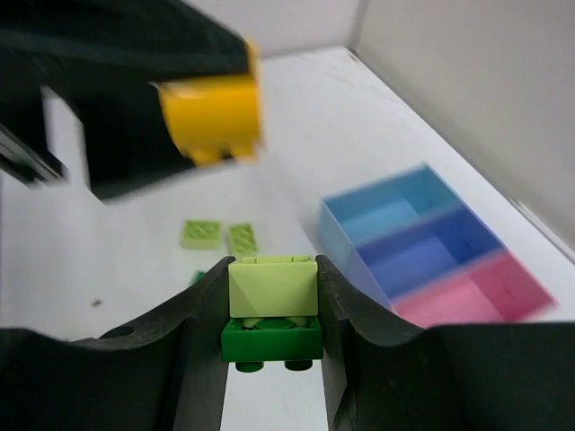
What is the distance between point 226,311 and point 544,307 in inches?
15.64

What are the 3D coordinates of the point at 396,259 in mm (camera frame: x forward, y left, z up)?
(469, -142, -54)

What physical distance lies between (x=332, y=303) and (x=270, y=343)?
0.028 meters

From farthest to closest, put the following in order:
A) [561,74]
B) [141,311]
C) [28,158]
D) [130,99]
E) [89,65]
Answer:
[561,74]
[141,311]
[130,99]
[28,158]
[89,65]

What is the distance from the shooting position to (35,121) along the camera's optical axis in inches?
5.54

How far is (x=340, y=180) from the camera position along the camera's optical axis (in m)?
0.556

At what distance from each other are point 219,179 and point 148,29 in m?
0.440

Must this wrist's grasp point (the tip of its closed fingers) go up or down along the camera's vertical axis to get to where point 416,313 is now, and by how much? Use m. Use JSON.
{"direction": "down", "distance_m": 0.095}

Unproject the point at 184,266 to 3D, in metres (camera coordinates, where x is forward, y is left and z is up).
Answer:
(0.446, 0.132, -0.061)

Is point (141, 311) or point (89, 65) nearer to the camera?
point (89, 65)

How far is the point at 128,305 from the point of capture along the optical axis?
0.410 meters

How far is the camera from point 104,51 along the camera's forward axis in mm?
99

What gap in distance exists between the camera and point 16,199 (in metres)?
0.490

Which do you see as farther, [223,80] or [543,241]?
[543,241]

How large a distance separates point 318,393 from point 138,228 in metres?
0.307

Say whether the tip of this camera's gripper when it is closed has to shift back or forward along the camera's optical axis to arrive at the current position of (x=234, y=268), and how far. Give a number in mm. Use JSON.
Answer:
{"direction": "back", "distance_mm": 25}

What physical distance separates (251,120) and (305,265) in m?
0.052

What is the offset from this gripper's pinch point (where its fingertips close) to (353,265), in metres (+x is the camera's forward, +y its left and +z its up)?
(0.256, -0.078, -0.035)

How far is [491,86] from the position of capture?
0.569 m

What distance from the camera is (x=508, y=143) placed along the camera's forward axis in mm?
575

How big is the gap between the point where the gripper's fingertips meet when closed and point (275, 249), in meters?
0.323

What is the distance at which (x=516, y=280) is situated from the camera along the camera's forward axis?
400 mm

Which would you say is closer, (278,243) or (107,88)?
(107,88)

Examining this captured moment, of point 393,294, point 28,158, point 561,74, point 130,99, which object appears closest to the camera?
point 28,158

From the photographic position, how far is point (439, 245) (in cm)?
48.8

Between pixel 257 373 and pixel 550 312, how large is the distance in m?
0.370

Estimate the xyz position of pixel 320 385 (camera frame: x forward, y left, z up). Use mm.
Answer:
(372, -33, -177)
